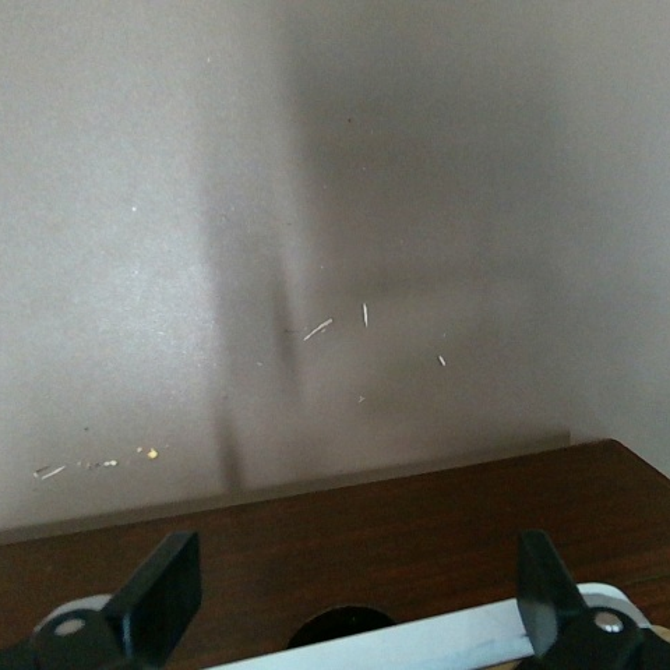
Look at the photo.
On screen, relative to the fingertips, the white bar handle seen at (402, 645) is lower.
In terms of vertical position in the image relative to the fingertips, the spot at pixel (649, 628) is further down.
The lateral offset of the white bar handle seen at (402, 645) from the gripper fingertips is 13 millimetres to the right.
